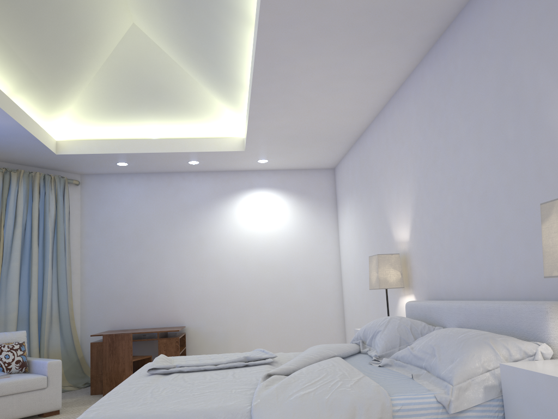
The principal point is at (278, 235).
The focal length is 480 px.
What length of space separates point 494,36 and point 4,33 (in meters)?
3.33

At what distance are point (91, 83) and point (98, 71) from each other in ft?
0.55

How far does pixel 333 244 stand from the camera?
6.13 meters

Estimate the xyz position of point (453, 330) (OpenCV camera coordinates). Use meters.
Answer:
(0.81, 0.44, 2.24)

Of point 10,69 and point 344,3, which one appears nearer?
point 344,3

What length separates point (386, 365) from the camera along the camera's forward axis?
2.51m

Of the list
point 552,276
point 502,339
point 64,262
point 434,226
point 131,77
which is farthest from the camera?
point 64,262

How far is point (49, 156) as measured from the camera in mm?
5167

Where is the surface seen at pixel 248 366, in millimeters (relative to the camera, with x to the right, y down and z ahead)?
(-163, 694, 2550)

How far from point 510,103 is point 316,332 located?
4087 mm

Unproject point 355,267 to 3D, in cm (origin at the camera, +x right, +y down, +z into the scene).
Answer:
(86, 36, 541)

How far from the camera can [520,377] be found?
5.54ft

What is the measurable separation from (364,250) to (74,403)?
3182 mm

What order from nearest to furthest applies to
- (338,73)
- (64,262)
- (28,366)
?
(338,73) → (28,366) → (64,262)

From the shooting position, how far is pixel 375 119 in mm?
4501

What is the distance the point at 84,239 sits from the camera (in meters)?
5.83

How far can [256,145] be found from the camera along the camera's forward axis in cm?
514

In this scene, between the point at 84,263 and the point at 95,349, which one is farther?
the point at 84,263

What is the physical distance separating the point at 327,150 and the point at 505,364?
3.96 metres

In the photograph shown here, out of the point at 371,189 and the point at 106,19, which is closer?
the point at 106,19

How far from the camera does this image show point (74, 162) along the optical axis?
5425 millimetres

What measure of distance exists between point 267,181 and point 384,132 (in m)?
2.19

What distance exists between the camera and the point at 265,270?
6001 millimetres
